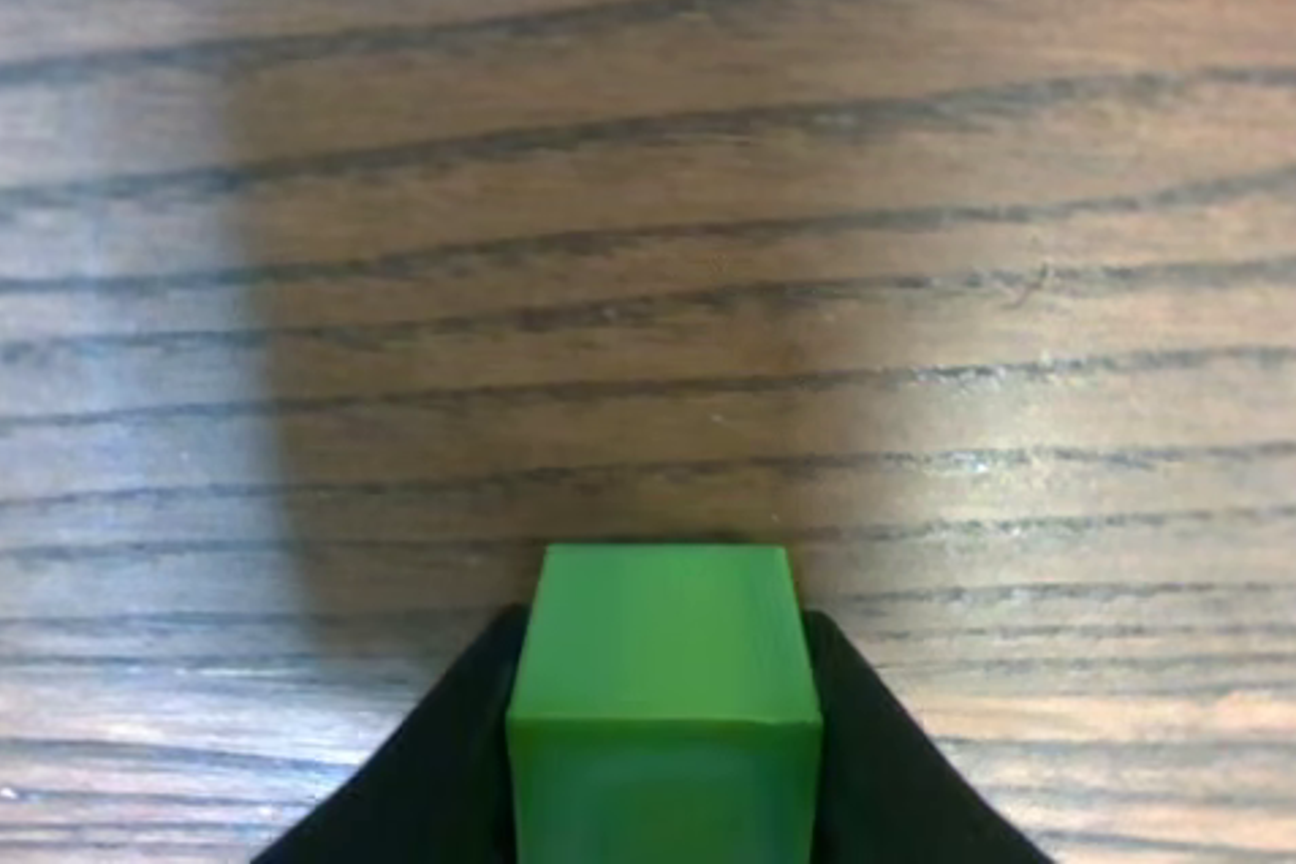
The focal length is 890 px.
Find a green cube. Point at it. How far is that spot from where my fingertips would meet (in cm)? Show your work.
Where the fingertips would meet: at (661, 657), depth ≈ 9.9 cm
Green cube: at (667, 705), depth ≈ 7.6 cm
Forward = object depth - fingertip depth = 7.6 - 9.9 = -2.3 cm
Right of the fingertips ≈ 0.0 cm
Down from the fingertips ≈ -0.3 cm
Total distance = √(forward² + right² + down²) = √((-2.3)² + 0.0² + (-0.3)²) = 2.3 cm
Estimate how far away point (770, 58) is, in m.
0.086
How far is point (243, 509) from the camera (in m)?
0.100
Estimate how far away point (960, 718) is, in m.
0.111
